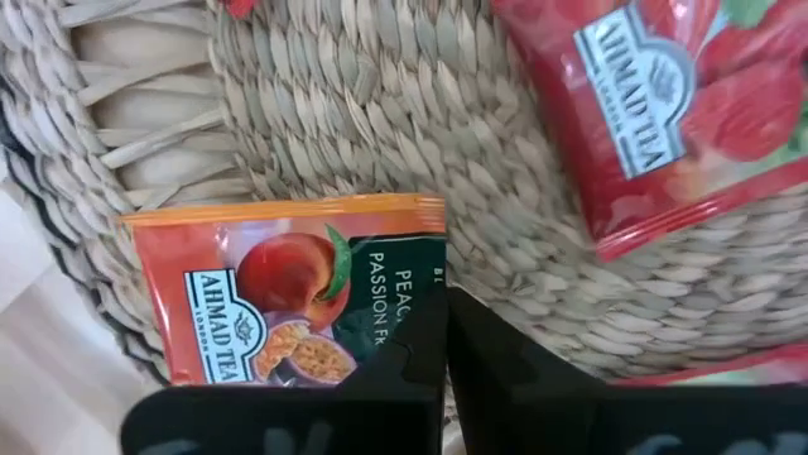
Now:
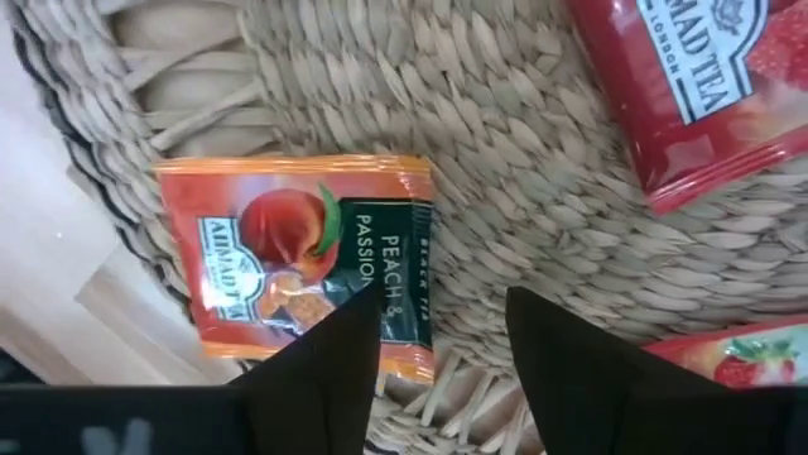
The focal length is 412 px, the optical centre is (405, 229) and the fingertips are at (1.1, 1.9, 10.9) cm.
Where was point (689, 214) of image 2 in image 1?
[632, 262]
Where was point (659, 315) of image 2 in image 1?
[605, 359]
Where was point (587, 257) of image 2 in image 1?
[539, 299]
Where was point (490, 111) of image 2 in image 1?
[450, 154]
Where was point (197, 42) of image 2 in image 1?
[162, 63]
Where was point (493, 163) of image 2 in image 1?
[451, 203]
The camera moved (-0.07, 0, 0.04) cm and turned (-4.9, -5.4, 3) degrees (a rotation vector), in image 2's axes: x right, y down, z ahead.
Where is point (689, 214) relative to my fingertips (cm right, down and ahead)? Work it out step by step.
Match in image 1: (632, 262)
Lens distortion: small
Corrected for the turn = (632, 262) rotated by (4.9, 5.4, -3) degrees = (686, 214)
Shift in x = 686 - 689 = -3 px, too small to triangulate
Depth ≈ 9.3 cm
Right of the camera = (x - centre x) × depth / focal length = (689 - 405) × 9.3 / 412 = 6.4 cm
Down from the camera = (y - centre y) × depth / focal length = (214 - 229) × 9.3 / 412 = -0.3 cm
Offset = (right, down, depth) - fingertips = (6.4, -0.3, 9.3) - (1.1, 1.9, 10.9) = (5.3, -2.2, -1.6) cm
Between the fingers? no
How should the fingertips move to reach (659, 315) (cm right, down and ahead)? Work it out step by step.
Match in image 1: (605, 359)
Lens distortion: small
Corrected for the turn = (605, 359) rotated by (4.9, 5.4, -3) degrees = (656, 315)
Shift in x = 656 - 659 = -3 px, too small to triangulate
Depth ≈ 10.3 cm
Right of the camera = (x - centre x) × depth / focal length = (659 - 405) × 10.3 / 412 = 6.4 cm
Down from the camera = (y - centre y) × depth / focal length = (315 - 229) × 10.3 / 412 = 2.2 cm
Offset = (right, down, depth) - fingertips = (6.4, 2.2, 10.3) - (1.1, 1.9, 10.9) = (5.3, 0.3, -0.6) cm
Between the fingers? no
